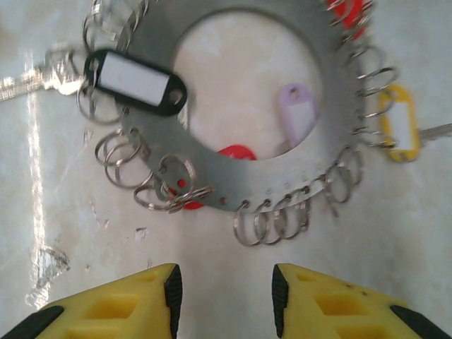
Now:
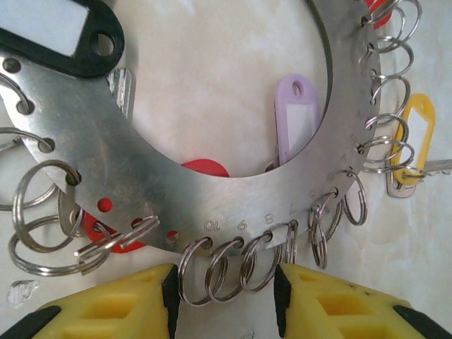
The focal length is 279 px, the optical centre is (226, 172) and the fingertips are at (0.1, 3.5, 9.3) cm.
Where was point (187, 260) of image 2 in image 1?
[236, 215]
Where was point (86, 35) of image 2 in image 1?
[166, 93]
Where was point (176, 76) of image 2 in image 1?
[213, 97]
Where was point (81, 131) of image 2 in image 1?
[164, 142]
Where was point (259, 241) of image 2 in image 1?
[283, 201]
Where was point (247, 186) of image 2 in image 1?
[269, 165]
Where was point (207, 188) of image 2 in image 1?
[242, 169]
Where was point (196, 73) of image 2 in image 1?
[225, 92]
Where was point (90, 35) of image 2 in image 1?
[167, 93]
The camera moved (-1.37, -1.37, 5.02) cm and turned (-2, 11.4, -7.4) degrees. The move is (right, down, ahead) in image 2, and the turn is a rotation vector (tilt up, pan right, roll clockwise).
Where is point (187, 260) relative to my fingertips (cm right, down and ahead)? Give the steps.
In image 1: (236, 215)
Lens distortion: small
With the camera's turn undone = (236, 215) rotated by (2, -11.4, 7.4) degrees = (175, 203)
Shift in y = 203 - 260 = -57 px
Pixels from centre = 203 - 172 = 31 px
Depth = (focal length * move down - pixels from centre * move ahead) / shift = (279 * (-1.37) - 31 * 5.02) / (-57) = (-382.23 - 155.62) / (-57) = -537.85 / (-57) = 9.4 cm
Right of the camera = (x - centre x) * depth / focal length = (187 - 226) * 9.4 / 279 = -1.3 cm
Down from the camera = (y - centre y) * depth / focal length = (260 - 172) * 9.4 / 279 = 3.0 cm
Offset = (right, down, depth) - fingertips = (-1.3, 3.0, 9.4) - (0.1, 3.5, 9.3) = (-1.4, -0.5, 0.1) cm
Is that point where the fingertips would close? yes
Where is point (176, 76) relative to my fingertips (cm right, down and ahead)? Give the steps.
In image 1: (213, 97)
Lens distortion: small
With the camera's turn undone = (213, 97) rotated by (2, -11.4, 7.4) degrees = (167, 80)
Shift in x = 167 - 176 = -9 px, too small to triangulate
Depth by eye: about 9.5 cm
Right of the camera = (x - centre x) * depth / focal length = (176 - 226) * 9.5 / 279 = -1.7 cm
Down from the camera = (y - centre y) * depth / focal length = (76 - 172) * 9.5 / 279 = -3.3 cm
Offset = (right, down, depth) - fingertips = (-1.7, -3.3, 9.5) - (0.1, 3.5, 9.3) = (-1.8, -6.8, 0.2) cm
Is that point where the fingertips would close? no
